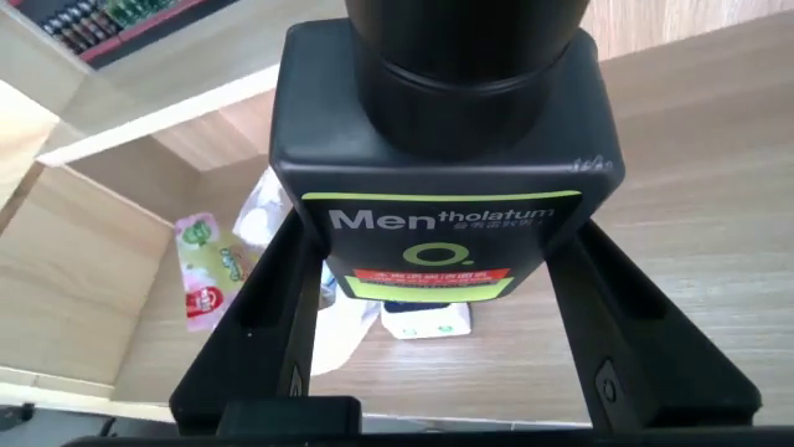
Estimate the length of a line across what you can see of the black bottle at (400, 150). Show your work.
Physical size ≈ 6.3 cm
Edges: (271, 150), (619, 150)
Apparent size = 619 - 271 = 348 px
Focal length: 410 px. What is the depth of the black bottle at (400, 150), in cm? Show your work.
Distance from the camera = focal length × physical size / apparent size = 410 × 6.3 / 348 = 7.4 cm
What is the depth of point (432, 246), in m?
0.10
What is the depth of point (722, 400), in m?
0.06
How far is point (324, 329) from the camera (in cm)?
44.8
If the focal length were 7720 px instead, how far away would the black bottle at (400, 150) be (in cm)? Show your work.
Distance from the camera = focal length × physical size / apparent size = 7720 × 6.3 / 348 = 139.8 cm
